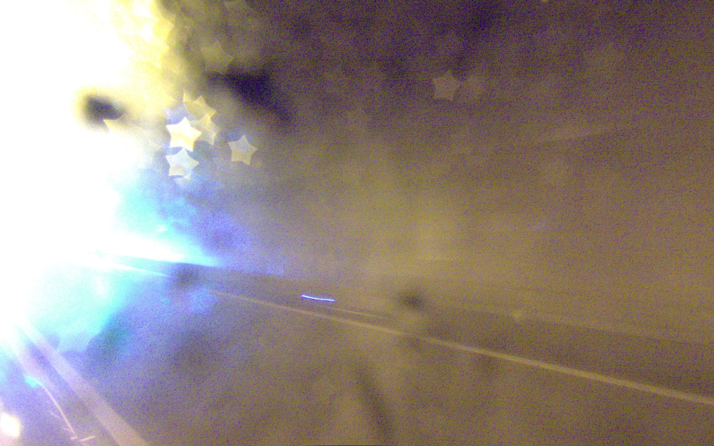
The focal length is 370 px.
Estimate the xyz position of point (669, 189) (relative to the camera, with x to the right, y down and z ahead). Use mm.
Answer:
(3925, -384, 4574)

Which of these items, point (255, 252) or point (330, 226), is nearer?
point (330, 226)

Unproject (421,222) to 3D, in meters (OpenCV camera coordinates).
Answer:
(1.31, 0.01, 6.90)

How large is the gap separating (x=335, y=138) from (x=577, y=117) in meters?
4.68

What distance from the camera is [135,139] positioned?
14.7 metres

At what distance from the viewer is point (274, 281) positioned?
377 inches

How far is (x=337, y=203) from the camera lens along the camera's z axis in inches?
330

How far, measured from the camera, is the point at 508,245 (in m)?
5.82

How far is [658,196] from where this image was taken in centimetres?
466

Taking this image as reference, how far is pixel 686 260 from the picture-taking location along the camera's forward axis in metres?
4.42

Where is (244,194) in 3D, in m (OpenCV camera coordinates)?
(-3.14, -0.78, 10.89)

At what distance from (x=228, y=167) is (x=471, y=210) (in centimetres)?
782

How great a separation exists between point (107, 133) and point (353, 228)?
436 inches

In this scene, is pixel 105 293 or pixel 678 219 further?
pixel 105 293

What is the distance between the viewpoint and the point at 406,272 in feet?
23.0

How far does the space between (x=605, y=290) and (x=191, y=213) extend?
12.6 m

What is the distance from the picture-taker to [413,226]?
7034mm

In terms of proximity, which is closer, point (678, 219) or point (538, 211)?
point (678, 219)

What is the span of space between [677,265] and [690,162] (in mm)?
1213

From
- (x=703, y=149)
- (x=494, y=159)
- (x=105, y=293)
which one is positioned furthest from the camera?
(x=105, y=293)

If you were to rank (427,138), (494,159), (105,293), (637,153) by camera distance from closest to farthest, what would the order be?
(637,153) → (494,159) → (427,138) → (105,293)

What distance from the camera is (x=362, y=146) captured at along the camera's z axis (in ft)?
25.6

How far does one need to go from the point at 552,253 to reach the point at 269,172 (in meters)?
7.06
